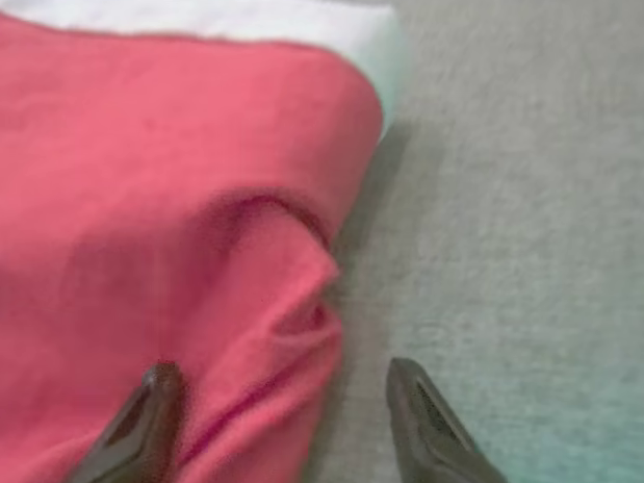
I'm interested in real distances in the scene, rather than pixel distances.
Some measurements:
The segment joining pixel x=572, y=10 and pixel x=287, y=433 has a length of 17.3 cm.
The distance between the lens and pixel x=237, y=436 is 8.4 cm.
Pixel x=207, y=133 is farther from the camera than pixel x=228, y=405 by 2.1 cm.
